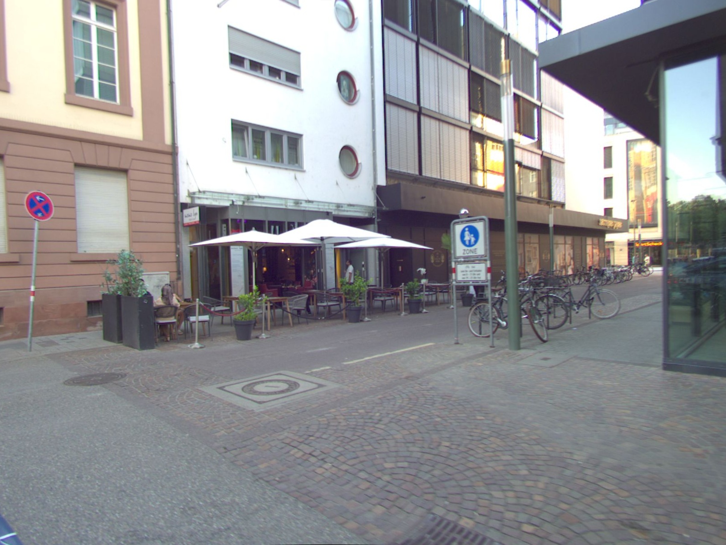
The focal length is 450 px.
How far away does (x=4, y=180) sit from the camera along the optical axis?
32.0 ft

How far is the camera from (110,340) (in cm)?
927

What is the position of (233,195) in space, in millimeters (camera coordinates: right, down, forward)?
(-4064, -2346, 13872)

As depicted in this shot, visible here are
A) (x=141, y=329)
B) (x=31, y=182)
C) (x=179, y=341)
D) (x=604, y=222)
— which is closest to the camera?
(x=141, y=329)

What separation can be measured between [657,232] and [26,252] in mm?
68828

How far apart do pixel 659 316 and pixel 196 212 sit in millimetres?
11684

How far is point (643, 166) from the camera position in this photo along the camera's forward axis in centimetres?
6155

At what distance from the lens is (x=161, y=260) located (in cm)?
1219

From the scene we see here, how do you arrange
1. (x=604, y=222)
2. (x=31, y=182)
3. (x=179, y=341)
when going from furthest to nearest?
(x=604, y=222), (x=31, y=182), (x=179, y=341)

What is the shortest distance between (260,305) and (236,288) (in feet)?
12.6

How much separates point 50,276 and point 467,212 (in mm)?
14837

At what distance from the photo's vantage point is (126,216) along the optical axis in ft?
38.5

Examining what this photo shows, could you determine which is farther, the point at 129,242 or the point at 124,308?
the point at 129,242

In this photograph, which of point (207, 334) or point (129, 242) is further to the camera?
point (129, 242)

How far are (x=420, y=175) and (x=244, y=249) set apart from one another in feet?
33.1

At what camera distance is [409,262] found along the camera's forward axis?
20.8 meters

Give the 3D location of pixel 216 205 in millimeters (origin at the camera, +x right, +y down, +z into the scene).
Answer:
(-4573, -2003, 13770)

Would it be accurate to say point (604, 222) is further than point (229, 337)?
Yes

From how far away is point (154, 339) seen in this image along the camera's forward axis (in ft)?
28.1

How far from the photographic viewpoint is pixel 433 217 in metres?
21.7

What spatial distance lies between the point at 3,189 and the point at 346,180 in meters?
11.0

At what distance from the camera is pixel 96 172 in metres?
11.2

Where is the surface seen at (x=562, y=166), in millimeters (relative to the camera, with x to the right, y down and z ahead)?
(14120, -7309, 33413)
